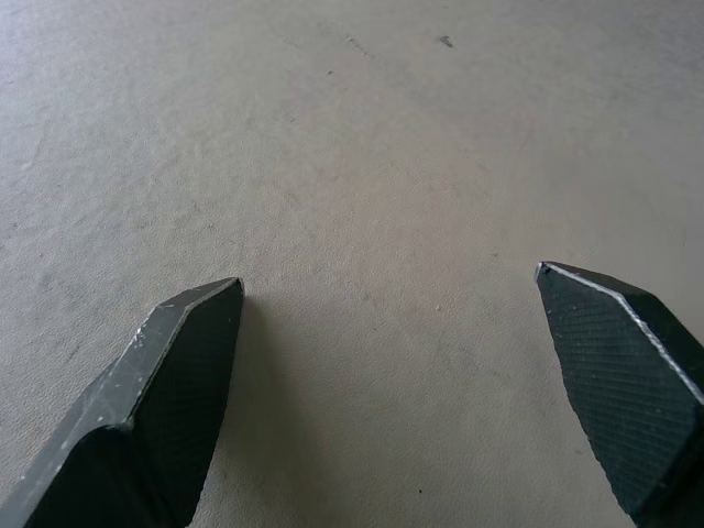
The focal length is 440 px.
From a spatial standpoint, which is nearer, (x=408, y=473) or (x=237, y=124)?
(x=408, y=473)

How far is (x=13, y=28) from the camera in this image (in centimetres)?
14.7

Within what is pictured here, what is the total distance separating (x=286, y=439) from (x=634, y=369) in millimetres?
64

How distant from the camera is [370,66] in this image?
0.520ft

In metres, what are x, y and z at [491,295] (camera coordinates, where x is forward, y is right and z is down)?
(0.111, 0.035, 0.008)

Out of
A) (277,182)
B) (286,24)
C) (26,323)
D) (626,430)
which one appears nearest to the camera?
(626,430)

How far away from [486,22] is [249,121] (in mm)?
120

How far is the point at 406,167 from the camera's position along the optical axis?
13.3 centimetres

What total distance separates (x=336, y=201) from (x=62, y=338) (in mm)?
73

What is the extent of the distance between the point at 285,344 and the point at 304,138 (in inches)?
2.66

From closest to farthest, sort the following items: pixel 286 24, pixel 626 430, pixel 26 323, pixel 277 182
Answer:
pixel 626 430 < pixel 26 323 < pixel 277 182 < pixel 286 24

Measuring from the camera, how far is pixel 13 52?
0.141 metres

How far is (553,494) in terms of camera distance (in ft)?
0.283

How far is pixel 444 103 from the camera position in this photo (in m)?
0.152

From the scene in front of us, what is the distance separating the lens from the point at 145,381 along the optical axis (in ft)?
0.198

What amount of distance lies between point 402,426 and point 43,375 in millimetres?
75

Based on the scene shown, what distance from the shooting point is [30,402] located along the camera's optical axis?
8.4 centimetres

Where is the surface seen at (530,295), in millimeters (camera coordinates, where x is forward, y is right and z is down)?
(112, 46, 8)

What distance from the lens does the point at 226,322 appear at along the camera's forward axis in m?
0.082

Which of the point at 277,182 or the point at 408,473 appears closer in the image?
the point at 408,473

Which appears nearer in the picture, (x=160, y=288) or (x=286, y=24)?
(x=160, y=288)

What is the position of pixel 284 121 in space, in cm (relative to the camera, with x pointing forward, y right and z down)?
(13.7, -2.2, -4.6)
